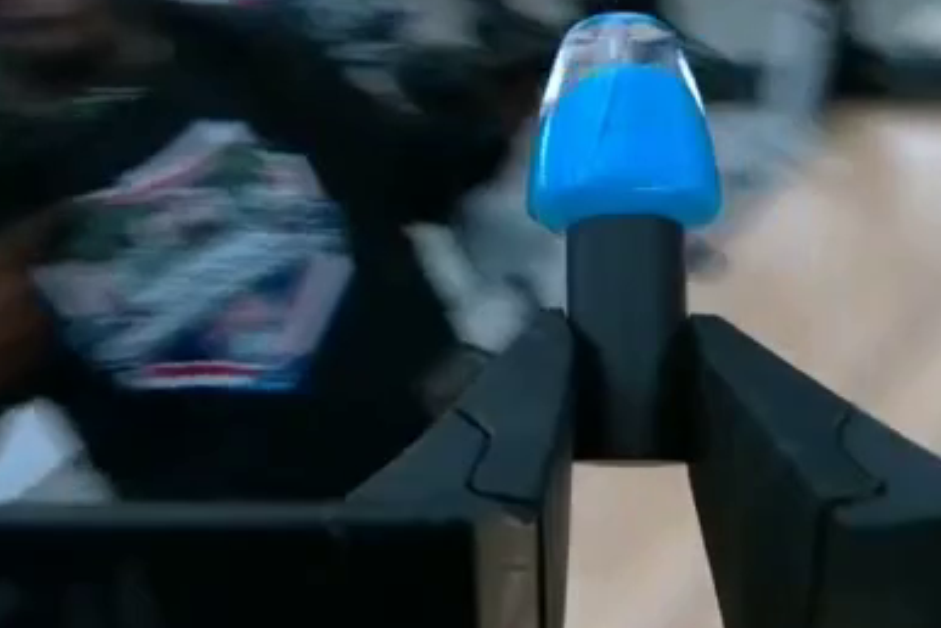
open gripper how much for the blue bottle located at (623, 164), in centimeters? It measures about 2.2 centimeters.
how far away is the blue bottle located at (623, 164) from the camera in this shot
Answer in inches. The camera is 3.9 inches from the blue bottle located at (623, 164).
